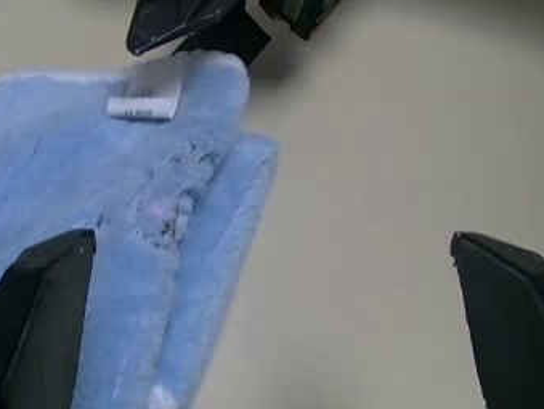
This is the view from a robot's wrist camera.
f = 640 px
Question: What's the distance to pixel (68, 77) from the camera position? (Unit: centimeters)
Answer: 26.9 centimeters

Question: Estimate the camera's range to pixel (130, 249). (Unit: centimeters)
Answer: 20.5 centimeters

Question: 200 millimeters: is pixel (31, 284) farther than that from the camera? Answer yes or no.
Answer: no

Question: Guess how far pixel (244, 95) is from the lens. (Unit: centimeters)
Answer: 26.7 centimeters

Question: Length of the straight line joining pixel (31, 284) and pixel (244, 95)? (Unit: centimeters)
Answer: 18.5 centimeters

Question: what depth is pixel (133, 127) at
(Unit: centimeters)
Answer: 25.1 centimeters

